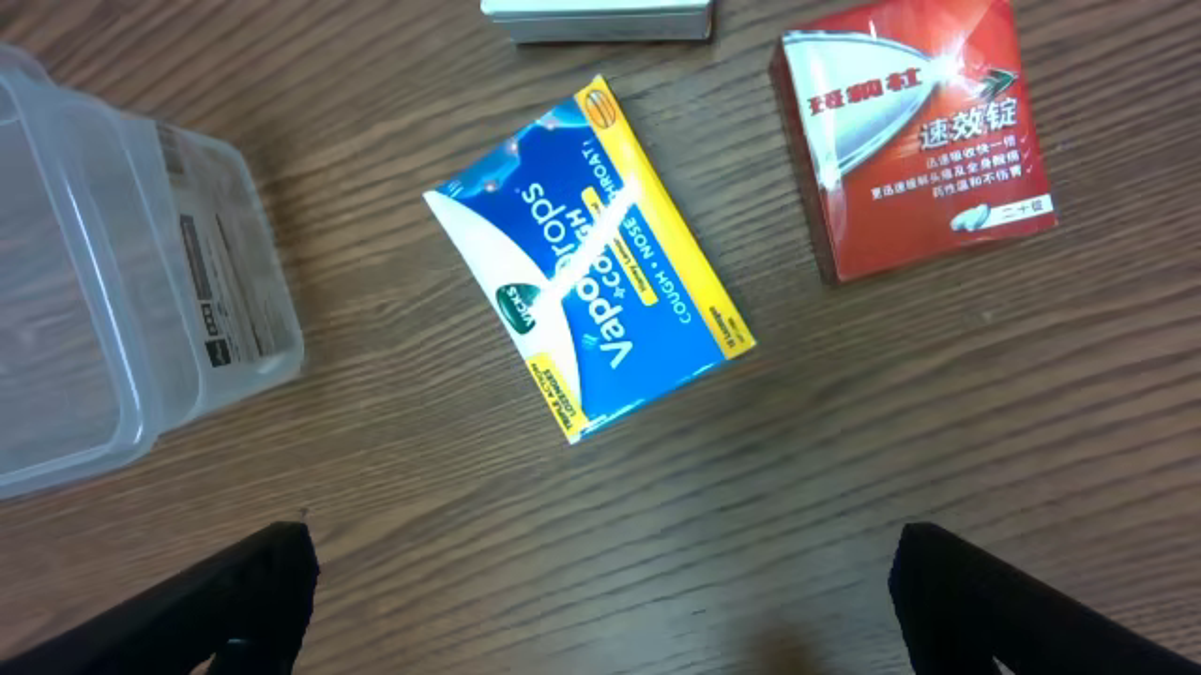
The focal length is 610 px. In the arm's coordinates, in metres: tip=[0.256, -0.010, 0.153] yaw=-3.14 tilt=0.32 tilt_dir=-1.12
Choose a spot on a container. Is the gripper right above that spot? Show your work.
Container: pixel (152, 330)
Where the gripper would land: (648, 378)
Gap right in the image ≈ -0.154 m
Gap up in the image ≈ 0.020 m
Image right, in the arm's axes = (cos(yaw), sin(yaw)) = (cos(-3.14), sin(-3.14)) = (-1.000, -0.002)
Image up, in the arm's axes = (-sin(yaw), cos(yaw)) = (0.002, -1.000)
Move = gap right × image right + gap up × image up = -0.154 × (-1.000, -0.002) + 0.020 × (0.002, -1.000) = (0.154, -0.020) m
Goal = tip + move = (0.256, -0.010) + (0.154, -0.020) = (0.410, -0.030) m
Distance to move = √(0.154² + (-0.020)²) = 0.155 m
Lined up (within 0.02 m)? 0.155 ≥ 0.02, so no
